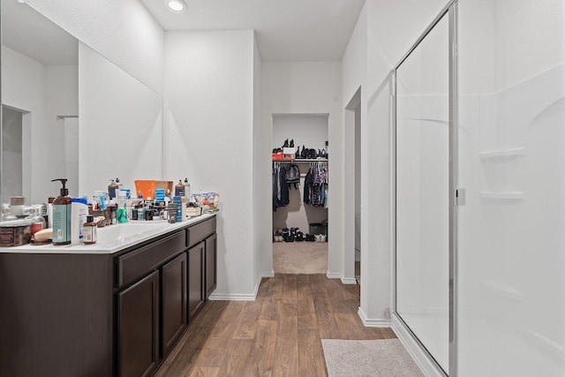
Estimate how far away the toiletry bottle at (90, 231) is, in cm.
151.3
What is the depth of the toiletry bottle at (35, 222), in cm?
158.6
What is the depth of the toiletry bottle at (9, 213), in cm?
154.8
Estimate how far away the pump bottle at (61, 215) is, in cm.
148.0
